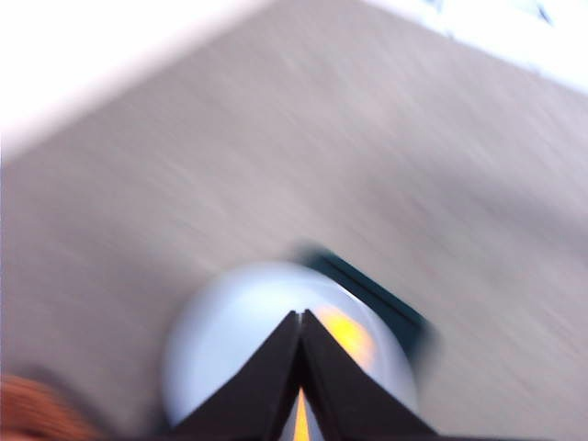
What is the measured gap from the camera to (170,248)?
48.0 cm

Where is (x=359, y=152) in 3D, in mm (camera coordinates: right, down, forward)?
(82, -95, 583)

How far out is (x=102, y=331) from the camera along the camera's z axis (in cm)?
42.1

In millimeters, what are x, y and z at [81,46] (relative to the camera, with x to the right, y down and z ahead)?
(-305, -243, 583)

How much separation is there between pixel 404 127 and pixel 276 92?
204 millimetres

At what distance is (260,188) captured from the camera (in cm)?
53.8

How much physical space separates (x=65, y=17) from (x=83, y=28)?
0.094 feet

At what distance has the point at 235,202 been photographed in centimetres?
52.3

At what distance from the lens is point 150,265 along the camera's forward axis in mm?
466

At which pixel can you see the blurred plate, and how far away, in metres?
(231, 322), 0.428 metres

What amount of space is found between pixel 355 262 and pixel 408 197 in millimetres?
126

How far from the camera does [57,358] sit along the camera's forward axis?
40.3cm

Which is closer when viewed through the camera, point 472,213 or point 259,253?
point 259,253

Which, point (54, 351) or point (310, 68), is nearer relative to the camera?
point (54, 351)

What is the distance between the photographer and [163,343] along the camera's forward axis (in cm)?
41.6

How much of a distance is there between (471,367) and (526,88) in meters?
0.488

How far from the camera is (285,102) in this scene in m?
0.636
